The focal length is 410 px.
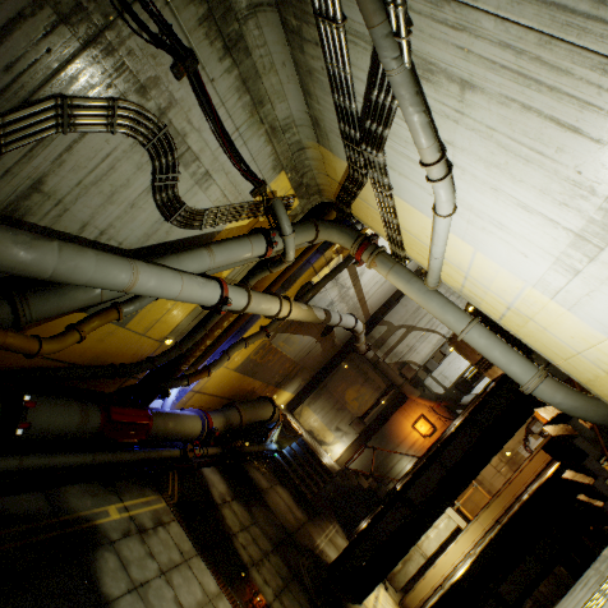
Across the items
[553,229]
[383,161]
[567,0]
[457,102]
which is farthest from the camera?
[383,161]

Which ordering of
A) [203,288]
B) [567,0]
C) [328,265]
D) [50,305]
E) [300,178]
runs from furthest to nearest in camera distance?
[328,265], [300,178], [203,288], [50,305], [567,0]

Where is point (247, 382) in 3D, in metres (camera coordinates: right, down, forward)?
(-2.08, 2.77, 14.72)

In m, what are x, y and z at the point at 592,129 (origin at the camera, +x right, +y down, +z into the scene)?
(2.33, -1.43, 3.36)

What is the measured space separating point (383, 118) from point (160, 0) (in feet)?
9.84

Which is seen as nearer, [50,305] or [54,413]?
[50,305]

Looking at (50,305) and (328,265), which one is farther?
(328,265)

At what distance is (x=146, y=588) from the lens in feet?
20.6

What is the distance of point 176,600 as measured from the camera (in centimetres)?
658

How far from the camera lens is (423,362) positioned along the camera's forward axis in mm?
19929

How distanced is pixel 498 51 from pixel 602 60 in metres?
0.80

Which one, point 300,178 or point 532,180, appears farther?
point 300,178

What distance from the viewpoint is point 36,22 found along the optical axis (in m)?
3.83

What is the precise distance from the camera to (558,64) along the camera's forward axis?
3.11 m

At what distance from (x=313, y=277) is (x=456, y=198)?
7.37m

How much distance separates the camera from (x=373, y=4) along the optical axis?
363 cm

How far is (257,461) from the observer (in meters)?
14.8

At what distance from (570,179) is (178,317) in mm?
7511

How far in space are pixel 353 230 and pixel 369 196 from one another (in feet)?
6.12

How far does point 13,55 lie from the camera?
3881 millimetres

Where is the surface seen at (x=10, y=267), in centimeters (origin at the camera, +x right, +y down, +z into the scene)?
(-306, -38, 410)

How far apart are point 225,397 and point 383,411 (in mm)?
8439

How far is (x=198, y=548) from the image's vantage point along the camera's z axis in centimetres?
804
